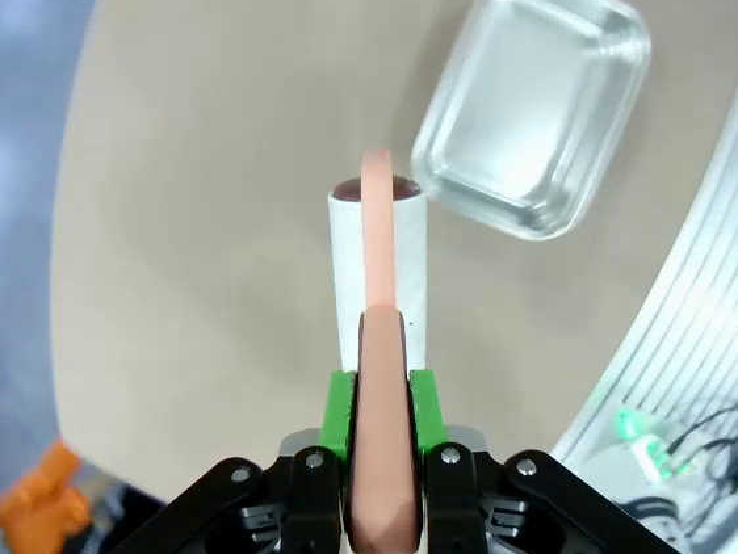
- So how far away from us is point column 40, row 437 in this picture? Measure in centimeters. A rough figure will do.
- 177 cm.
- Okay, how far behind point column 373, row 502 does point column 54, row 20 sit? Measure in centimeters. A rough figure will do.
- 102 cm.
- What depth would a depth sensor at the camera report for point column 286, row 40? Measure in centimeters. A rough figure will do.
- 36 cm.
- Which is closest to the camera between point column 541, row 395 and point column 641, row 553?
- Point column 641, row 553.
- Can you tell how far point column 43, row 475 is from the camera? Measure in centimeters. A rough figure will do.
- 126 cm.
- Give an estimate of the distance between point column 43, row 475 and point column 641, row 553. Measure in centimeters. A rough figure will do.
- 177 cm.
